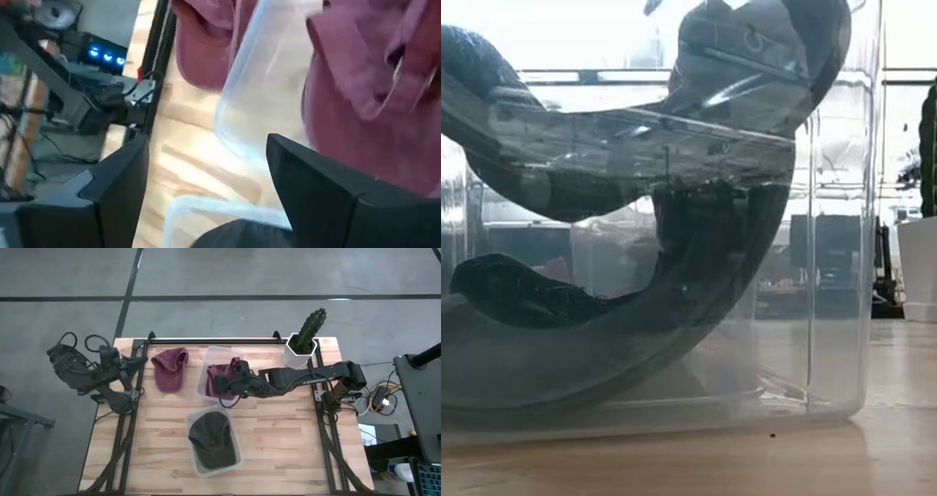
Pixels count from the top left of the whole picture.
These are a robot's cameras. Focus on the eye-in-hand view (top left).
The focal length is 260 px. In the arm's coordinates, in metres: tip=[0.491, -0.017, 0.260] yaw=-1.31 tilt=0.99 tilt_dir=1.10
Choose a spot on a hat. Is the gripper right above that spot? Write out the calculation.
Hat: pixel (364, 82)
Spot straight below the gripper: (380, 160)
Error right in the picture ~ 0.016 m, ignoring height (the point only appears left of the landing spot because of the viewpoint)
Error up in the picture ~ 0.066 m
Picture right, in the arm's axes = (cos(yaw), sin(yaw)) = (cos(-1.31), sin(-1.31)) = (0.258, -0.966)
Picture up, in the arm's axes = (-sin(yaw), cos(yaw)) = (0.966, 0.258)
Move = error right * picture right + error up * picture up = 0.016 * (0.258, -0.966) + 0.066 * (0.966, 0.258) = (0.068, 0.002) m
Target = tip + move = (0.491, -0.017) + (0.068, 0.002) = (0.559, -0.015) m
Length of the move = sqrt(0.068**2 + 0.002**2) = 0.068 m
Lined up (within 0.02 m)? 0.068 >= 0.02, so no
